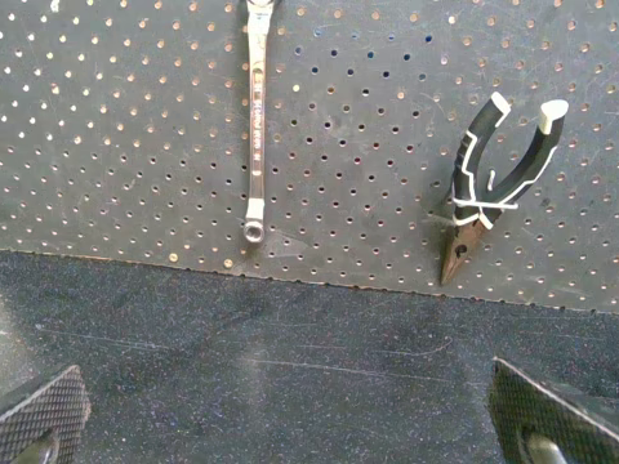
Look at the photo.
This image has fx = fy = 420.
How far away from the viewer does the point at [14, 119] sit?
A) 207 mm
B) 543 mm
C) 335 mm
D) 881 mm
C

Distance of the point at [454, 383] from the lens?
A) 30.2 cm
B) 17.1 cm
A

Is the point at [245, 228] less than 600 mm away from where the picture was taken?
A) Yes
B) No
A

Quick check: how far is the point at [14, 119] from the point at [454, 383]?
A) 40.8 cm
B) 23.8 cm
A

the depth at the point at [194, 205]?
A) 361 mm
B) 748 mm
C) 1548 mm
A

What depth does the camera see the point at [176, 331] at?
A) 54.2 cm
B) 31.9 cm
B

